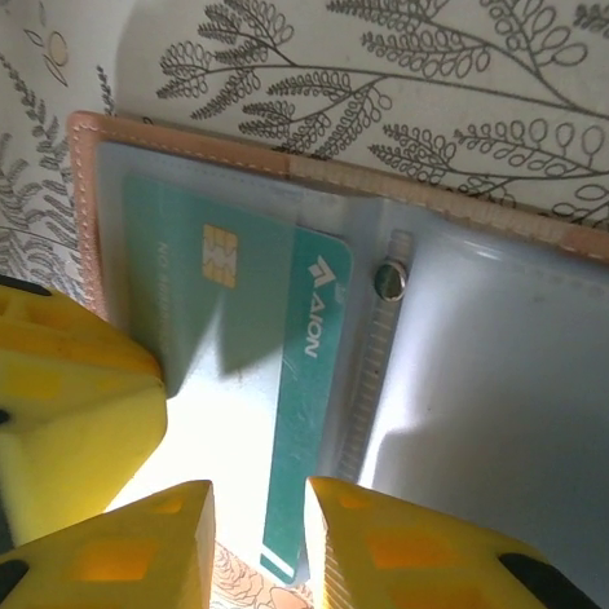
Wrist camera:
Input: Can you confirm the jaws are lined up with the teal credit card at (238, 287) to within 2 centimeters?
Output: nope
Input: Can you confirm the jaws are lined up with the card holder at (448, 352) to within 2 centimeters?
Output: nope
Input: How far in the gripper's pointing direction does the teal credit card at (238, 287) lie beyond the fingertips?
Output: 1.7 centimeters
